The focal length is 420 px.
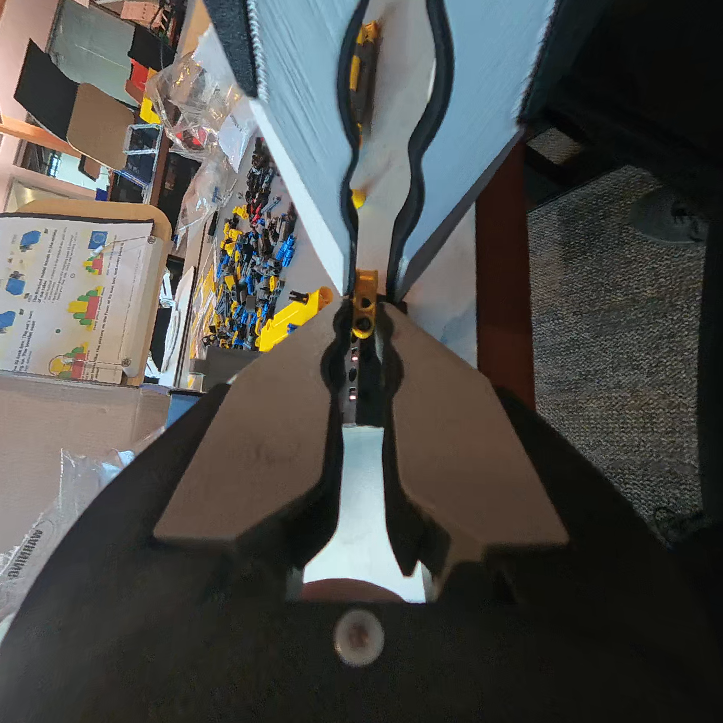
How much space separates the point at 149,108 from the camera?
2.017 m

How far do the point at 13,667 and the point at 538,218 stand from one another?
107.0 cm

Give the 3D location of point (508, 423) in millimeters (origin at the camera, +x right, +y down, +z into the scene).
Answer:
(30, 12, 86)

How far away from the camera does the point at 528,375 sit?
0.160 m

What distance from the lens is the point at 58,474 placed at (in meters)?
0.526

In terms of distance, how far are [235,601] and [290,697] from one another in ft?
0.051

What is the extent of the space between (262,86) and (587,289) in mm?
883

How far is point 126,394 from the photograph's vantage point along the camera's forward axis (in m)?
0.531

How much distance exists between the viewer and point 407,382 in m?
0.096

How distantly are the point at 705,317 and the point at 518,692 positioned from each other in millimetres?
351

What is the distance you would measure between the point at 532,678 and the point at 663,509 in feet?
2.640

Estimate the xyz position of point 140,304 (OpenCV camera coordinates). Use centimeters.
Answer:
(-31.7, -8.3, 60.3)

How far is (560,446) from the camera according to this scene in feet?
0.263

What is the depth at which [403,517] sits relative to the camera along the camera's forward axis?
7.2cm

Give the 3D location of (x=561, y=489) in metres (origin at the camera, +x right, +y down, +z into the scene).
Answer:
(0.034, 0.022, 0.072)

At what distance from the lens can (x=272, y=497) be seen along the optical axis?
0.072 m

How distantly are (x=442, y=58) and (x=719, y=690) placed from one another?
0.117 m

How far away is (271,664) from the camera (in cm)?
4.9
